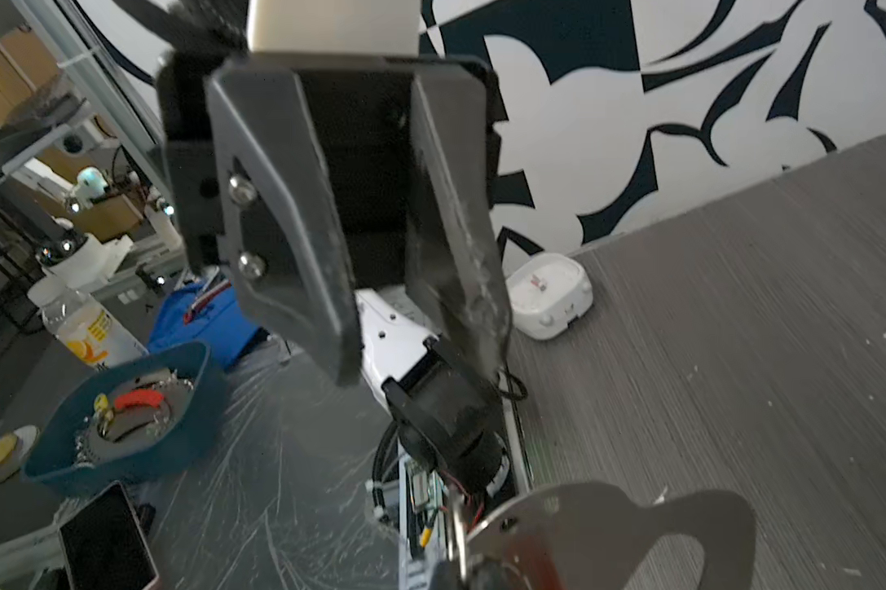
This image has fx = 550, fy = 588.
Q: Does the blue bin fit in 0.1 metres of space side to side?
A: nope
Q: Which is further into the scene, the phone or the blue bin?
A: the blue bin
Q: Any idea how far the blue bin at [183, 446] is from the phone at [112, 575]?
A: 0.135 metres
